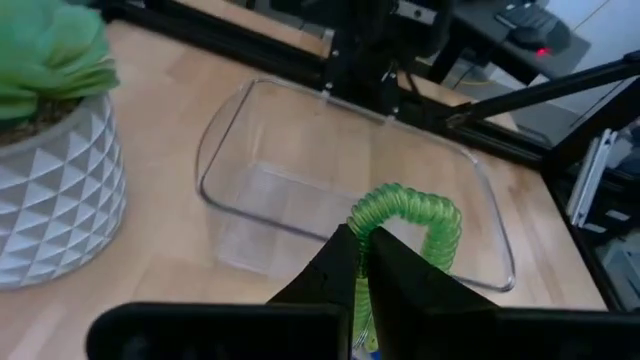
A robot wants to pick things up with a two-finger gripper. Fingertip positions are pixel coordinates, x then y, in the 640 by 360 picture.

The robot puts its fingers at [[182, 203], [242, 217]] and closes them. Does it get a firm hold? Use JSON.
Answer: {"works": false, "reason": "slips"}

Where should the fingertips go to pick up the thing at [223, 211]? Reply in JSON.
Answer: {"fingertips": [[202, 227], [226, 197]]}

